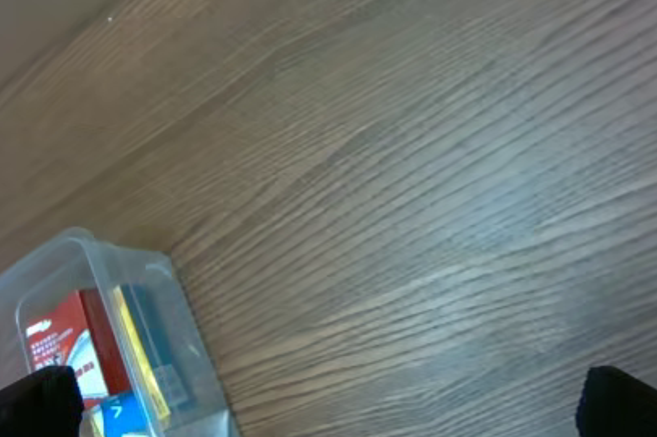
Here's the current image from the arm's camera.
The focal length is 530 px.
Gripper needs to go left or right to reach the red box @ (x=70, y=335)?
left
distance camera the red box
Give it in inches. Round it. Leave out the unit.
16
